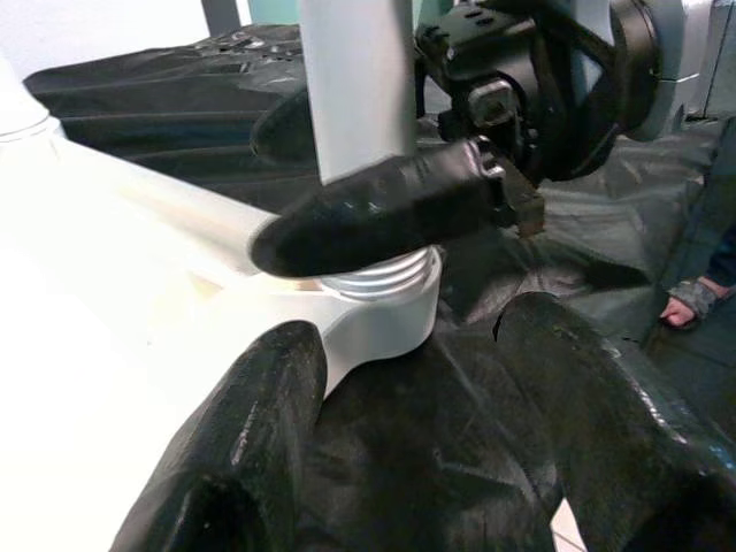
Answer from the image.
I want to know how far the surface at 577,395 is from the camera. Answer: About 7.3 centimetres
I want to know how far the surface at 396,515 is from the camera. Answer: About 15.2 centimetres
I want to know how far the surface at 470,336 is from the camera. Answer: About 20.9 centimetres
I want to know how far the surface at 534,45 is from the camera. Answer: About 13.2 centimetres
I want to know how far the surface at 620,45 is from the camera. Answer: About 13.1 centimetres
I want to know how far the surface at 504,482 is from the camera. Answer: About 15.8 centimetres
